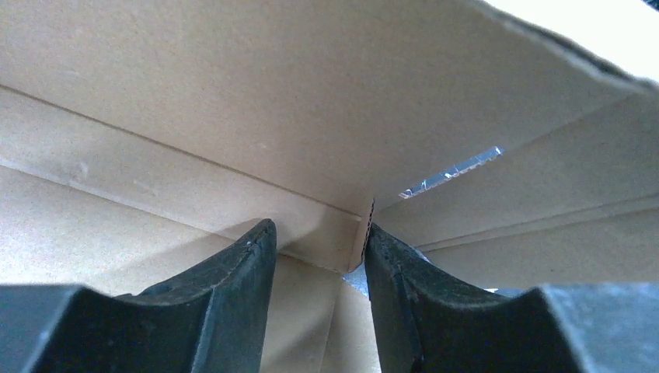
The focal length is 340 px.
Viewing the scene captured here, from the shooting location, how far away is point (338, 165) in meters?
0.112

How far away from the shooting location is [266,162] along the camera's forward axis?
128 millimetres

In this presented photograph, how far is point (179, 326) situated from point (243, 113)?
6.4 centimetres

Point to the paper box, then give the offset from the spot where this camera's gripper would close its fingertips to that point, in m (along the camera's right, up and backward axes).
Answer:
[311, 93], offset (-0.001, 0.041, 0.067)

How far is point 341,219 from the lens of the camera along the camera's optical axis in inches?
6.00

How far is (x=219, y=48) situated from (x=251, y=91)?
0.014 meters

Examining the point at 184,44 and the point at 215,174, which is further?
the point at 215,174

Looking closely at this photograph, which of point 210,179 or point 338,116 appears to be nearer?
point 338,116

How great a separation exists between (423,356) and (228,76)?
0.078 m

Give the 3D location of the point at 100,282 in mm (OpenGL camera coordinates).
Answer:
(-81, -34, -120)

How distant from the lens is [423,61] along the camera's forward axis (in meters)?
0.064

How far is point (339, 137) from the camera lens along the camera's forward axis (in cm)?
9.7

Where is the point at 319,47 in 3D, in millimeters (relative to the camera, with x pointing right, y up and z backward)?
(-1, 29, -67)

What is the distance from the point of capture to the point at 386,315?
9.9 centimetres

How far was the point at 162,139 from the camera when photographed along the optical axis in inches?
5.31

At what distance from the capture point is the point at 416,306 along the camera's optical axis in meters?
0.069

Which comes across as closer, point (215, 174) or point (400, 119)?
point (400, 119)

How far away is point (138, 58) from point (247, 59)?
0.034 metres
